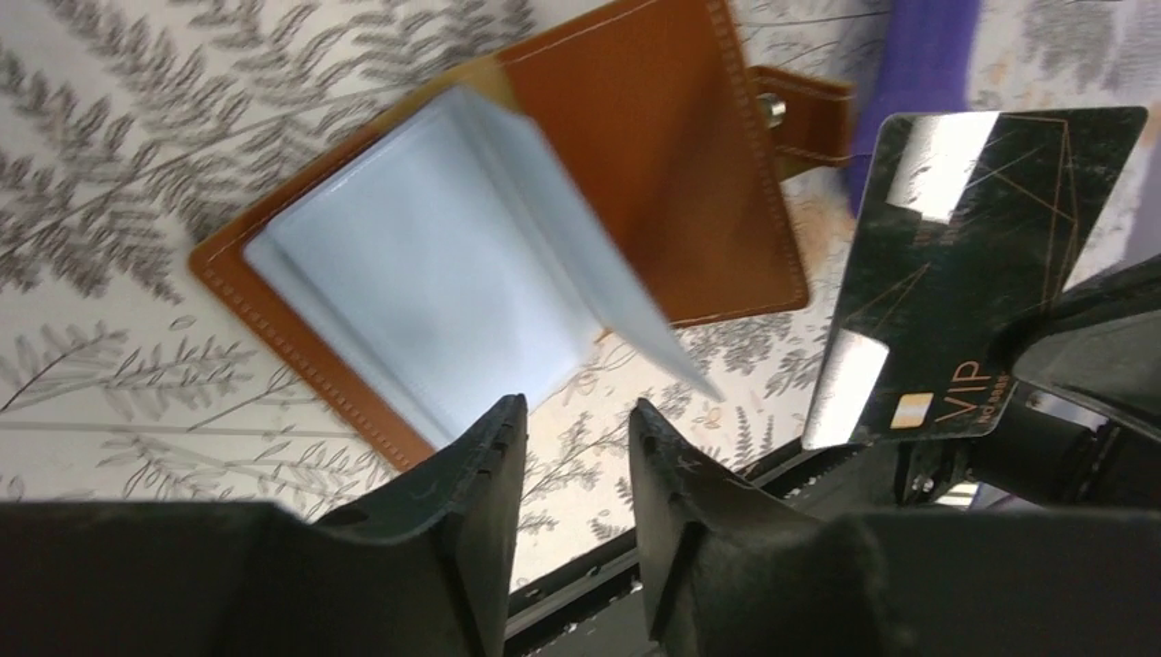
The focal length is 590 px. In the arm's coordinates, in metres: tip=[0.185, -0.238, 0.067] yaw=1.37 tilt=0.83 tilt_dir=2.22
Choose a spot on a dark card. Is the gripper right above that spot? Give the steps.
Dark card: at (989, 185)
Spot straight below the gripper: (486, 357)
Gap right in the image ≈ 0.057 m
Gap up in the image ≈ 0.055 m
Image right, in the arm's axes = (cos(yaw), sin(yaw)) = (cos(1.37), sin(1.37)) = (0.199, 0.980)
Image up, in the arm's axes = (-sin(yaw), cos(yaw)) = (-0.980, 0.199)
Move = gap right × image right + gap up × image up = 0.057 × (0.199, 0.980) + 0.055 × (-0.980, 0.199) = (-0.043, 0.067) m
Goal = tip + move = (0.185, -0.238) + (-0.043, 0.067) = (0.142, -0.171) m
Distance to move = √((-0.043)² + 0.067²) = 0.080 m
Lined up (within 0.02 m)? 0.080 ≥ 0.02, so no
